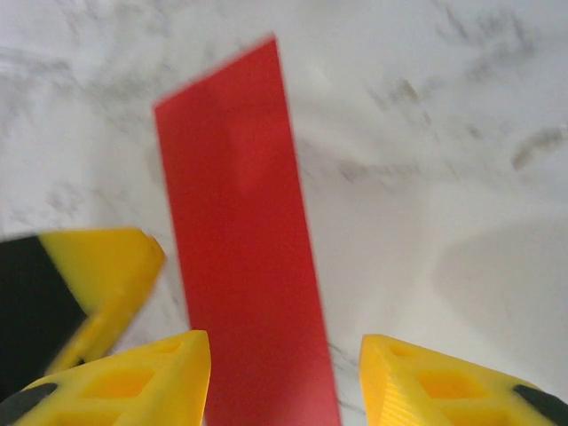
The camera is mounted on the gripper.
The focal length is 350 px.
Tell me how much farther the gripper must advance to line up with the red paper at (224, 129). 4.2 inches
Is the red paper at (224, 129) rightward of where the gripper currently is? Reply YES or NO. NO
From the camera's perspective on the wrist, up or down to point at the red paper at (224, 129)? Up
